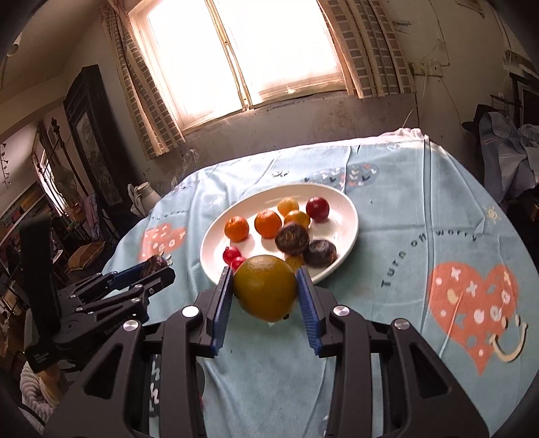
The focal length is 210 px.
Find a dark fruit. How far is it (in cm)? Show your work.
Pixel: (320, 253)
Edges: (303, 256), (336, 251)
Apparent size = √((336 − 303)² + (256 − 251)²) = 33 px
Physical size ≈ 4.2 cm
Distance = focal length × physical size / apparent size = 210 × 4.2 / 33 = 26.7 cm
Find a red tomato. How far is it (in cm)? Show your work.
Pixel: (317, 207)
Edges: (309, 199), (327, 217)
Apparent size = √((327 − 309)² + (217 − 199)²) = 25 px
Physical size ≈ 4.0 cm
Distance = focal length × physical size / apparent size = 210 × 4.0 / 25 = 33.6 cm
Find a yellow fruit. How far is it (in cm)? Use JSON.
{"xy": [264, 282], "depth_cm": 10.7}
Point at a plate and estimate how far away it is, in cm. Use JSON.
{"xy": [339, 228], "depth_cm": 30.7}
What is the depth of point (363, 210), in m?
0.312
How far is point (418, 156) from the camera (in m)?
0.357
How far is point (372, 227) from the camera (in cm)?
28.0
